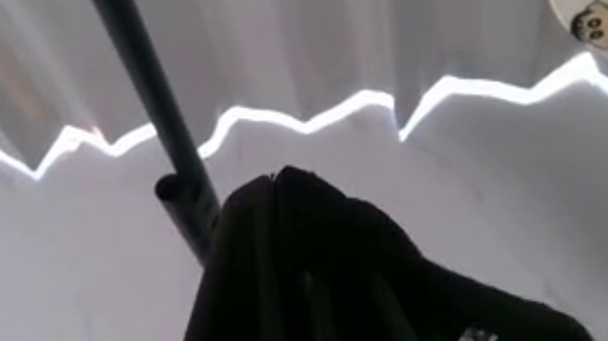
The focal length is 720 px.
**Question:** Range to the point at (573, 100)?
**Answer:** Roughly 138.8 centimeters.

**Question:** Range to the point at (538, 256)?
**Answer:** Roughly 124.7 centimeters.

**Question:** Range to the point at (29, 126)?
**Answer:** Roughly 140.9 centimeters.

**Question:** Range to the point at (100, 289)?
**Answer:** Roughly 130.2 centimeters.

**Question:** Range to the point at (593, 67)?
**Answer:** Roughly 139.3 centimeters.

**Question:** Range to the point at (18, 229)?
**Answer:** Roughly 138.5 centimeters.

